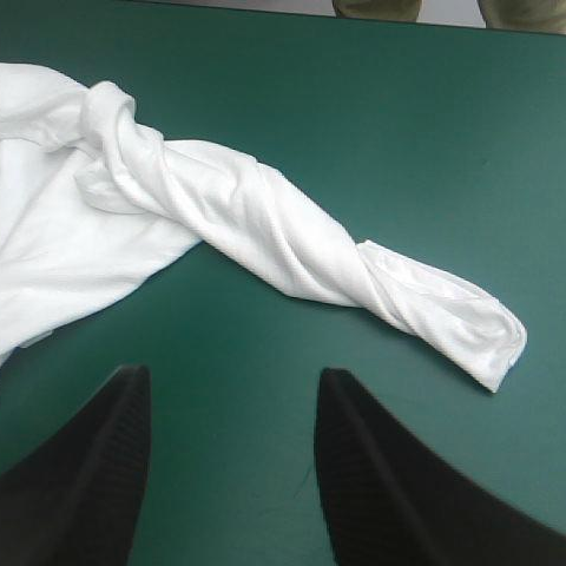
Looking through the camera, the whole T-shirt at (28, 236) is about 499 millimeters away.
Taken left-right from the claw, the whole T-shirt at (28, 236) is located 171 millimeters left.
